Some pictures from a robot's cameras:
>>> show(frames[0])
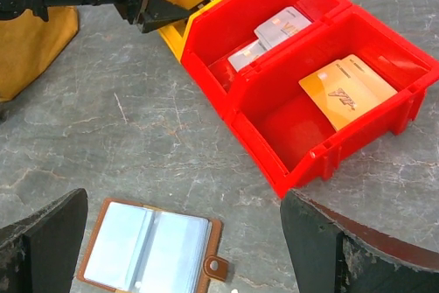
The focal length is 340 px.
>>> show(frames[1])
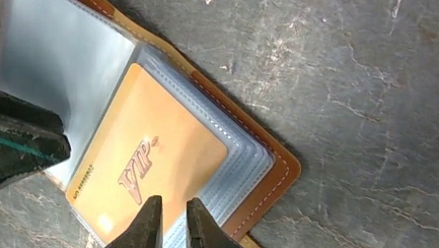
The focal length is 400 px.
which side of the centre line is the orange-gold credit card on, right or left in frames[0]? Right.
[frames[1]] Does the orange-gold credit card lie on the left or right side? Left.
